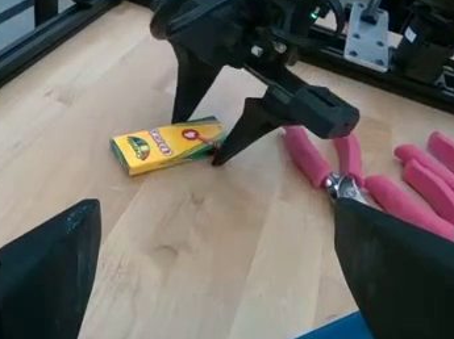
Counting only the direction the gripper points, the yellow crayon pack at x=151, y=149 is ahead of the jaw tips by 8.5in.
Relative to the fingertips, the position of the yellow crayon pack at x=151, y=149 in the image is higher.
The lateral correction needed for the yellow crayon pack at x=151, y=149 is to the left.
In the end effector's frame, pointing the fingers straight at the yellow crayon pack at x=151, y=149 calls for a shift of 1.1in left and 2.6in down.
